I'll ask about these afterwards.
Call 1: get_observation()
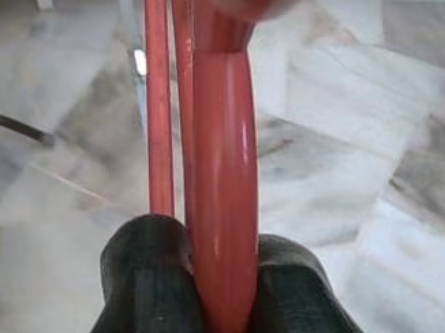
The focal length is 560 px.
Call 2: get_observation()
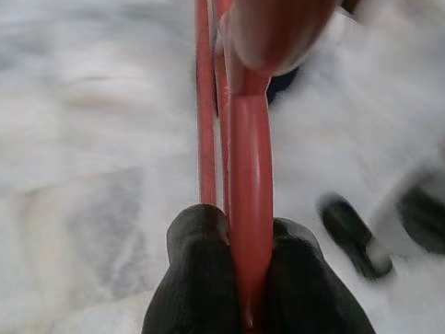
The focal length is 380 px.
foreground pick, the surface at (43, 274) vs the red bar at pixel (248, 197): The red bar at pixel (248, 197)
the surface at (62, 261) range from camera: 68 cm
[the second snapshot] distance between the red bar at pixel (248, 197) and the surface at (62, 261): 70 cm
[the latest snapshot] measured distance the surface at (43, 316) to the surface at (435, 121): 89 cm
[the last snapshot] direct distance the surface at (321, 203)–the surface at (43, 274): 55 cm
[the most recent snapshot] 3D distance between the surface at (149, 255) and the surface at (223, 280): 67 cm
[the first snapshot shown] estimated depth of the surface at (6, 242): 88 cm
